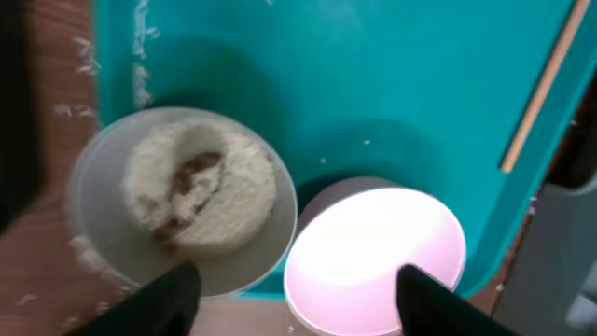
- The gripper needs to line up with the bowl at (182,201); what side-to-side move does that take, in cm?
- Left: 7.1 cm.
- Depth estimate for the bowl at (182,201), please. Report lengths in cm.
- 18.6 cm.
